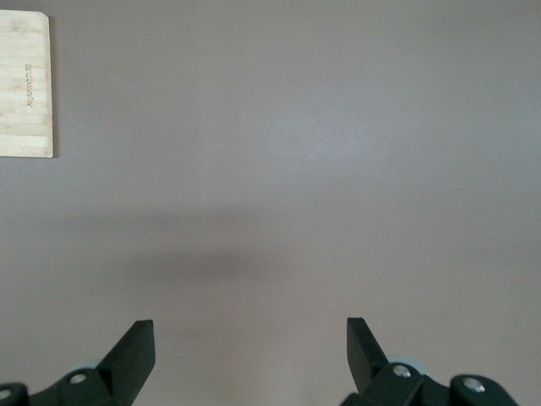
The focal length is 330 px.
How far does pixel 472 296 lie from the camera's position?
605 millimetres

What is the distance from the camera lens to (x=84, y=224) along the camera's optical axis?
586 millimetres

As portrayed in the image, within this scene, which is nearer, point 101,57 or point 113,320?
point 101,57

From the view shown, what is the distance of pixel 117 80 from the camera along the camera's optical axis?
1.858ft

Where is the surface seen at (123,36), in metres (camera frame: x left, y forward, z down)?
(0.257, 0.560, -0.290)

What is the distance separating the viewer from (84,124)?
57.2 centimetres

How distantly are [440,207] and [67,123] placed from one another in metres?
0.684

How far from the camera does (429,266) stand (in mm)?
599

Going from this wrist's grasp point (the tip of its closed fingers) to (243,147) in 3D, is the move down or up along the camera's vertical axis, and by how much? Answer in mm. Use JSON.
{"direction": "up", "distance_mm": 160}

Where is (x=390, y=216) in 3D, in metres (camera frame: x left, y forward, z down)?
(-0.213, 0.591, 0.023)

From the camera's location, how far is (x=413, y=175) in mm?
585

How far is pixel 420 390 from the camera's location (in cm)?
9.9

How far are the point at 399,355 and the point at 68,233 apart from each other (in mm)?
652

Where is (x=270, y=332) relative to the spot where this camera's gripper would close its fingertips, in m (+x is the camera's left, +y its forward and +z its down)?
(-0.006, 0.443, 0.179)

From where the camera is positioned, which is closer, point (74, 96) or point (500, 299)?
point (74, 96)

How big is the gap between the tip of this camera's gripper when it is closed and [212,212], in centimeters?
43.6

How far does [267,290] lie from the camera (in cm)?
60.0

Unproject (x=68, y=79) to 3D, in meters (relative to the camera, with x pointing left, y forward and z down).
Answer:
(0.355, 0.565, -0.217)

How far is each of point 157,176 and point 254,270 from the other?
0.241 m

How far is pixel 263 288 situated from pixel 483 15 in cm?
61.7

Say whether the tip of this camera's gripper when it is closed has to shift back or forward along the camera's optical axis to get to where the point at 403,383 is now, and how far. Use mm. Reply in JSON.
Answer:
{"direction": "back", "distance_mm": 63}

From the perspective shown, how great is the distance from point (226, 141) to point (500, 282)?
56.8 cm

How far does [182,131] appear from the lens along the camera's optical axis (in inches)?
22.62

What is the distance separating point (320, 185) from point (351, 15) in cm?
29.8
